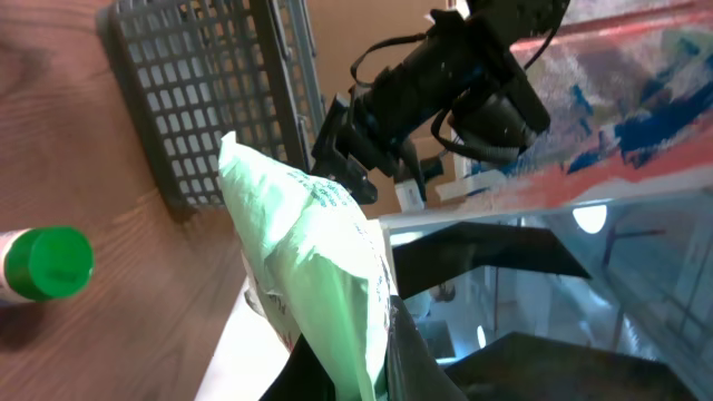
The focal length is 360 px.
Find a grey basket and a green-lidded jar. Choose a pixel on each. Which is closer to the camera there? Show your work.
Grey basket: pixel (212, 57), depth ≈ 51.0 cm
Green-lidded jar: pixel (46, 254), depth ≈ 31.5 cm
Comparison: 31.5 < 51.0
Closer to the camera: green-lidded jar
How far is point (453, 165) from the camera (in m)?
1.006
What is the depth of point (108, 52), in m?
0.539
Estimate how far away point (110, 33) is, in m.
0.529
